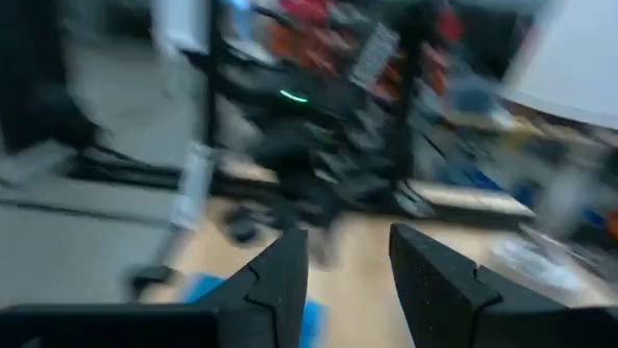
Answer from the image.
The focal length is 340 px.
Q1. What is the distance between the camera and point (450, 234)?
A1. 0.625 meters

Q2. Give me the range from the camera to point (429, 185).
A2. 0.770 meters

Q3. Need depth of point (204, 122) from the camera.
A3. 0.575 meters

Q4. How far away does point (278, 317) sit from the point where this was shot?
A4. 0.062 meters

Q5. Quick check: how far is point (405, 206) from point (278, 317)?
A5. 0.642 meters

